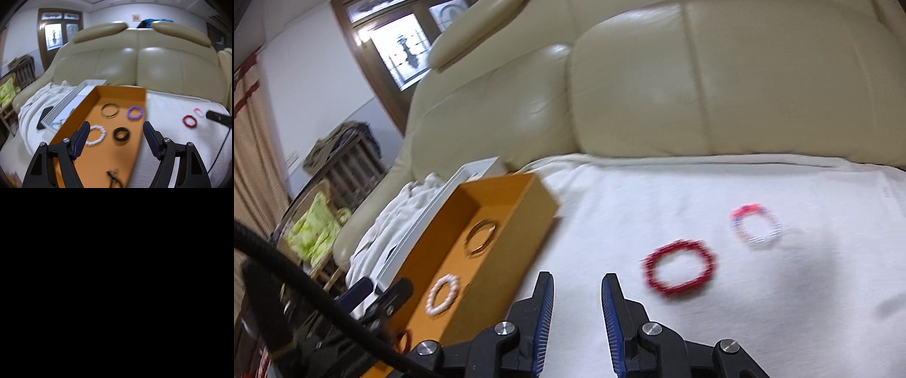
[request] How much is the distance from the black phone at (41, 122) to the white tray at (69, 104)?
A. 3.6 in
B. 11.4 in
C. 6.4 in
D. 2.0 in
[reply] C.
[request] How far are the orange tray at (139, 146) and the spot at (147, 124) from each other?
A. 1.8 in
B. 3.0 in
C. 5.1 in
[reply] C.
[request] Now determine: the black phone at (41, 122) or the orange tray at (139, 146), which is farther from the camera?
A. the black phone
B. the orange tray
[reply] A.
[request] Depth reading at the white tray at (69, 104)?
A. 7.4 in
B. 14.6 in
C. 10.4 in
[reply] B.
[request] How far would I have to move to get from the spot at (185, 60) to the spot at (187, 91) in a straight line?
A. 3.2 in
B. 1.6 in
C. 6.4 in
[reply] C.
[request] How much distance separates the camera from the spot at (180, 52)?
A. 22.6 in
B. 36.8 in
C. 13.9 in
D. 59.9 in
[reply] C.
